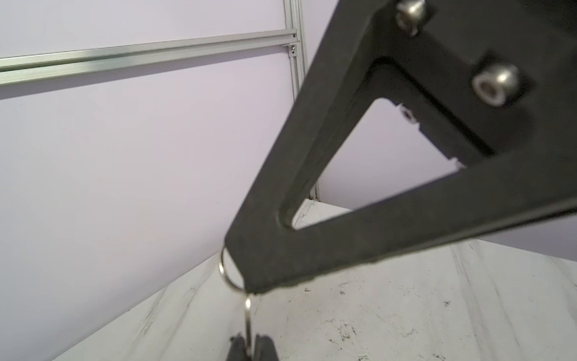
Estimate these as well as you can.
Input: The spot at (125, 184) and the spot at (29, 29): which is further from the camera?
A. the spot at (29, 29) B. the spot at (125, 184)
Output: B.
Input: Can you tell how far the spot at (541, 335) is from the camera?
A. 26 cm B. 45 cm
Output: B.
Input: Need depth of the spot at (93, 240) from the camera.
A. 207 cm B. 25 cm C. 103 cm D. 51 cm
Output: D.
